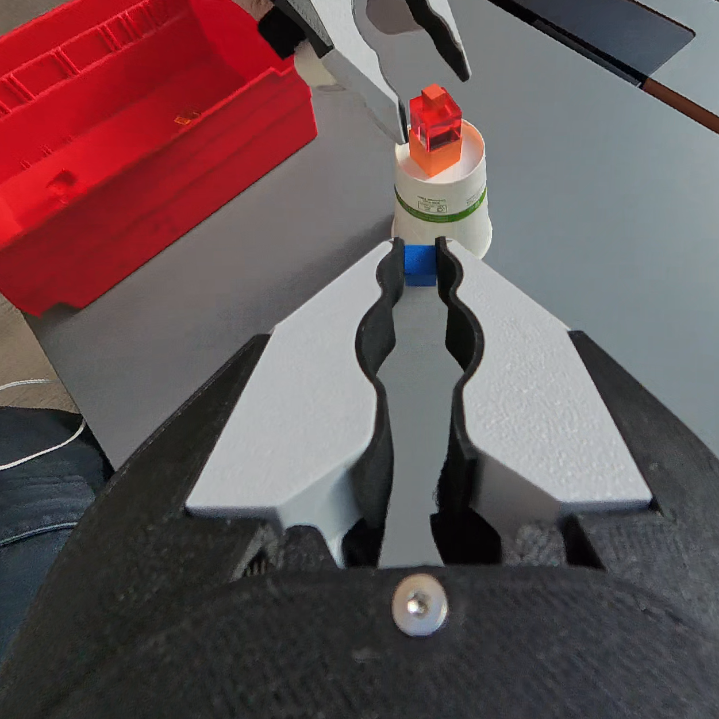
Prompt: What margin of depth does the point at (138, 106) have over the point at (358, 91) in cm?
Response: 26.5

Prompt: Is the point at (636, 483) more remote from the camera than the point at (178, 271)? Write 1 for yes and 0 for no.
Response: 0

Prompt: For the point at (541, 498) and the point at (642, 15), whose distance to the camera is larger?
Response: point at (642, 15)

